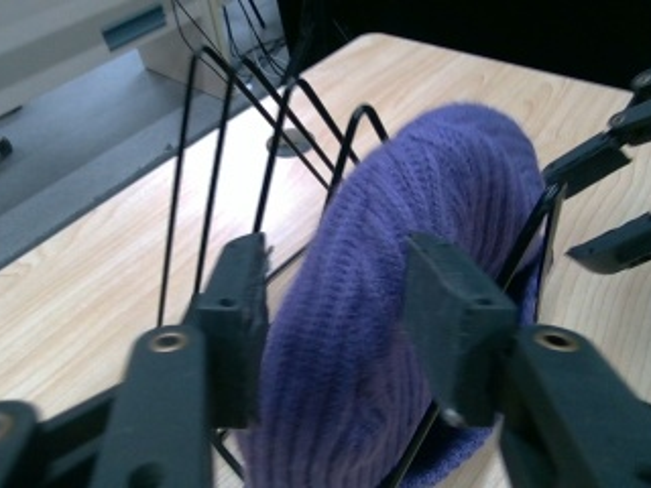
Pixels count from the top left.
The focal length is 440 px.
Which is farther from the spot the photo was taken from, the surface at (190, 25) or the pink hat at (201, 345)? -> not in this picture
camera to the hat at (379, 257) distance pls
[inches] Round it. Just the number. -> 4
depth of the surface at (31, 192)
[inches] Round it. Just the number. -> 54
